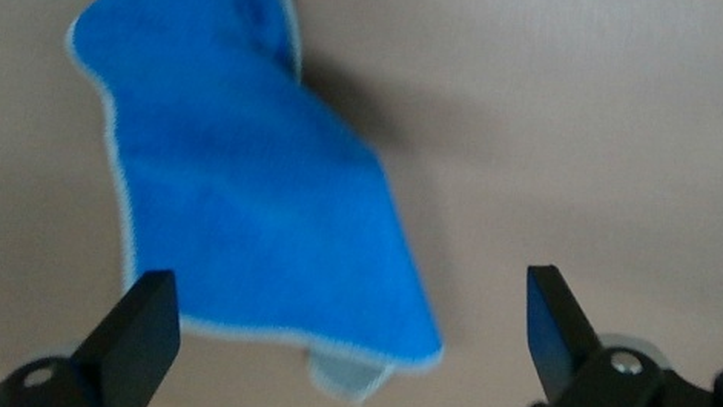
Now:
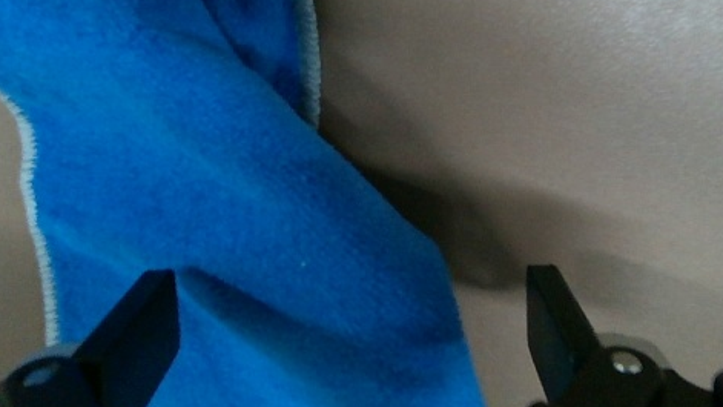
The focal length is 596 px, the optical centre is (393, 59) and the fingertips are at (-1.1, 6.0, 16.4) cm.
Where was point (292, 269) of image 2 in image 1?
[296, 167]
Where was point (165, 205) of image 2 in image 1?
[215, 137]
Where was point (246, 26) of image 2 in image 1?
[260, 31]
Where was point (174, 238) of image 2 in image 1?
[222, 158]
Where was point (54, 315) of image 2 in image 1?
[129, 218]
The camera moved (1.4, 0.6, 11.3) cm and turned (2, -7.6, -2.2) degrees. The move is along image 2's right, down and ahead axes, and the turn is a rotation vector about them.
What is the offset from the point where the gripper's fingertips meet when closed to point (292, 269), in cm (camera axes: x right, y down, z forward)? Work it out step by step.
Match in image 1: (296, 167)
Lens distortion: small
Corrected for the turn = (296, 167) rotated by (-2, 7.6, 2.2) degrees = (371, 185)
Disparity in y = 185 − 269 = -84 px
Pixels from centre = 185 − 59 = 126 px
Depth = (focal length × move down − pixels from centre × move ahead) ÷ disparity = (596 × 0.6 − 126 × 11.3) ÷ (-84) = (357.6 − 1423.8) ÷ (-84) = -1066.2 ÷ (-84) = 12.7 cm
Right of the camera = (x − centre x) × depth ÷ focal length = (292 − 393) × 12.7 ÷ 596 = -2.2 cm
Down from the camera = (y − centre y) × depth ÷ focal length = (269 − 59) × 12.7 ÷ 596 = 4.5 cm
From the fingertips = (right, down, depth) − fingertips = (-2.2, 4.5, 12.7) − (-1.1, 6.0, 16.4) = (-1.1, -1.5, -3.7) cm
Would closing now pinch that exact spot? no
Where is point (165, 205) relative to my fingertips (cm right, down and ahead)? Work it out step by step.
Match in image 1: (215, 137)
Lens distortion: small
Corrected for the turn = (215, 137) rotated by (-2, 7.6, 2.2) degrees = (294, 150)
Disparity in x = 294 − 165 = 129 px
Pixels from centre = 294 − 393 = -99 px
Depth = (focal length × move right − pixels from centre × move ahead) ÷ disparity = (596 × 1.4 − (-99) × 11.3) ÷ 129 = (834.4 − (-1118.7)) ÷ 129 = 1953.1 ÷ 129 = 15.1 cm
Right of the camera = (x − centre x) × depth ÷ focal length = (165 − 393) × 15.1 ÷ 596 = -5.8 cm
Down from the camera = (y − centre y) × depth ÷ focal length = (205 − 59) × 15.1 ÷ 596 = 3.7 cm
From the fingertips = (right, down, depth) − fingertips = (-5.8, 3.7, 15.1) − (-1.1, 6.0, 16.4) = (-4.7, -2.3, -1.3) cm
Would closing now pinch that exact spot? no
